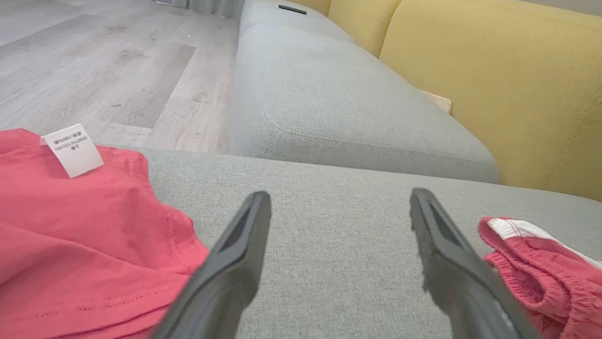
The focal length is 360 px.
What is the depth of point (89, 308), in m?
0.186
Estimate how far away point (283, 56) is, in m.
0.987
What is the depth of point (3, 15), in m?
1.777
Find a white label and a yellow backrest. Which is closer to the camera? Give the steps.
White label: at (72, 144), depth: about 24.4 cm
Yellow backrest: at (568, 84), depth: about 71.8 cm
Comparison: 24.4 < 71.8
Answer: white label
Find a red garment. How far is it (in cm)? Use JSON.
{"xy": [52, 257], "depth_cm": 18.7}
